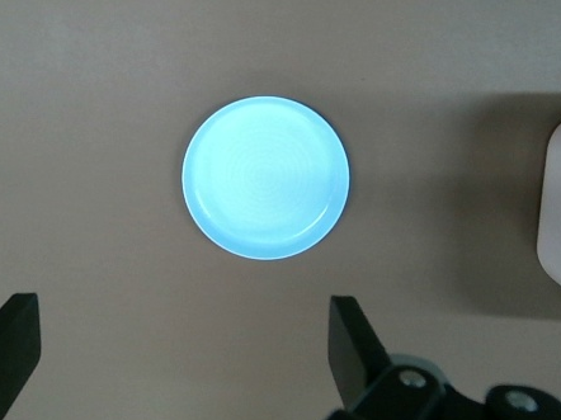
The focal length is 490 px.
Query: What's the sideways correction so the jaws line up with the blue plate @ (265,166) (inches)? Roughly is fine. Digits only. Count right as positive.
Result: 3
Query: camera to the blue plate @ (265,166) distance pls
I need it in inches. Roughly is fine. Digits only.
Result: 22
